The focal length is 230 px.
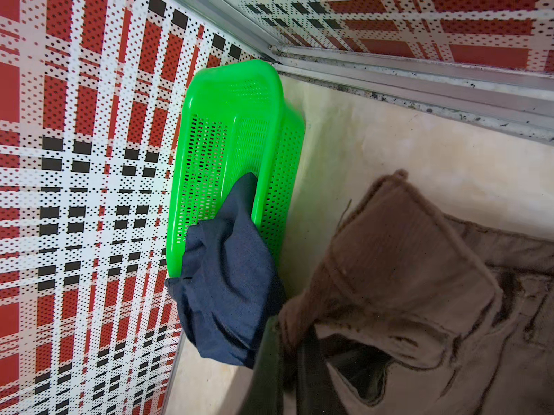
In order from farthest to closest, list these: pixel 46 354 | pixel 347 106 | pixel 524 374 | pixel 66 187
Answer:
pixel 46 354 → pixel 66 187 → pixel 347 106 → pixel 524 374

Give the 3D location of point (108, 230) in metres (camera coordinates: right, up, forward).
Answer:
(-0.333, -0.042, 0.473)

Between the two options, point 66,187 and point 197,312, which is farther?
point 66,187

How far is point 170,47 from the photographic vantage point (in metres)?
0.40

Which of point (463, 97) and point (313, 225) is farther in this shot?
point (313, 225)

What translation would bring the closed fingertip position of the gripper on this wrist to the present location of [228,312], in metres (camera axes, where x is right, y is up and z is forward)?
(-0.061, -0.067, 0.185)

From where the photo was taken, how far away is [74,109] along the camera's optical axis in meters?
0.36

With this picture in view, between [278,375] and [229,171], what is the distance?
0.46 metres

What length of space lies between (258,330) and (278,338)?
0.22 m

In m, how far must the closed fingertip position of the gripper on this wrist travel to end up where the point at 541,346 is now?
0.18

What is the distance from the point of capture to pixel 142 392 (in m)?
0.72

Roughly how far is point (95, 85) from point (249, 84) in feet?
0.79

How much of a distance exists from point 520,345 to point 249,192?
297mm

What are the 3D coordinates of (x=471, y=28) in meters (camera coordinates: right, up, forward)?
(0.176, 0.151, 0.201)

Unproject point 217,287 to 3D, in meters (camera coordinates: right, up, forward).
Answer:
(-0.073, -0.093, 0.292)

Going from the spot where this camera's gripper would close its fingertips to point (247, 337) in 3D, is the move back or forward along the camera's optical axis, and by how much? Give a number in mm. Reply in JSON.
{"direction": "forward", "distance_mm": 183}

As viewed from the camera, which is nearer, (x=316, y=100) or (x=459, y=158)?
(x=459, y=158)

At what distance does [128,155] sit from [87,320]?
0.35 meters

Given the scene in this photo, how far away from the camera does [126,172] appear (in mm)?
451

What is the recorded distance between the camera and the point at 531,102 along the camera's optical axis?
0.693 feet

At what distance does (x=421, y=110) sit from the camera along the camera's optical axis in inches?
9.74

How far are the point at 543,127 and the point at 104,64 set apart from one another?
0.54 metres

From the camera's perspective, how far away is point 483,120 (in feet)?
0.74

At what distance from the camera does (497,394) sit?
0.16 m

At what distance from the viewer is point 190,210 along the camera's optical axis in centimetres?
49.0

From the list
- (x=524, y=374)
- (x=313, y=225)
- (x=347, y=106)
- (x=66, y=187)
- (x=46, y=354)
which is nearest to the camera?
(x=524, y=374)

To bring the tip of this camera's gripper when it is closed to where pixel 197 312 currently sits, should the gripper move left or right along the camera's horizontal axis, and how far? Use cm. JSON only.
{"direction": "left", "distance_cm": 11.1}
